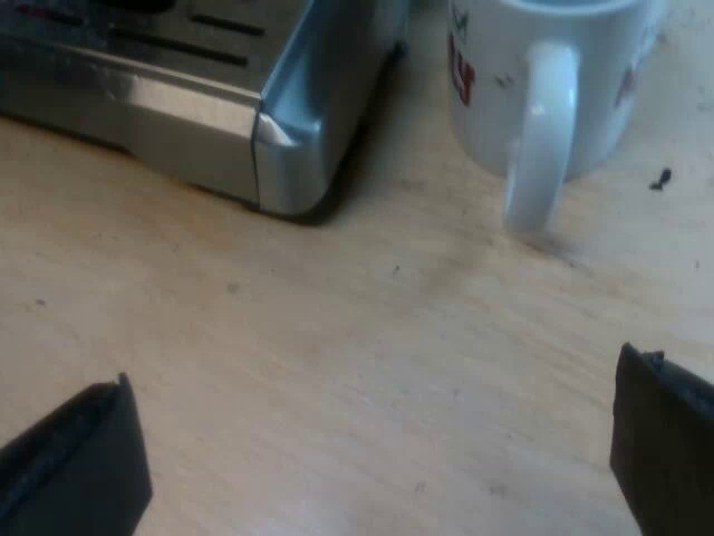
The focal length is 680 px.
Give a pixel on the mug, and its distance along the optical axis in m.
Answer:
(558, 78), 0.225 m

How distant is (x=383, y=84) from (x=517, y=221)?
12.1 centimetres

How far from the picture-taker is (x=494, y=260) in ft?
0.95

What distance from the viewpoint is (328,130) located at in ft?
0.89

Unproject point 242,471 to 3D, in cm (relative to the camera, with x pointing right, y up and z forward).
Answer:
(-4.7, -7.3, 26.0)

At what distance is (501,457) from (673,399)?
0.17m

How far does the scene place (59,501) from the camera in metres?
0.08

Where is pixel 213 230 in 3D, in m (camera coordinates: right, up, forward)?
(-0.069, 0.022, 0.308)

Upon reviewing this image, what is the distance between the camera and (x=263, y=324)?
28.6cm

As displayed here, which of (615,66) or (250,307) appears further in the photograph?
(250,307)

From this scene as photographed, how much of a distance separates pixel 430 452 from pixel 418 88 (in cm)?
17.4

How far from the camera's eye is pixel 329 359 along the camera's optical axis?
277mm

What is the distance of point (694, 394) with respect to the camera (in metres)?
0.09

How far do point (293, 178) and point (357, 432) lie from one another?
0.10 metres

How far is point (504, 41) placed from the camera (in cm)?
23.7

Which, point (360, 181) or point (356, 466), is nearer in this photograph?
point (356, 466)

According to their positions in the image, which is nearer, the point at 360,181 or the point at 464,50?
the point at 464,50

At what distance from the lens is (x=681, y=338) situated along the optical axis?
0.882 feet
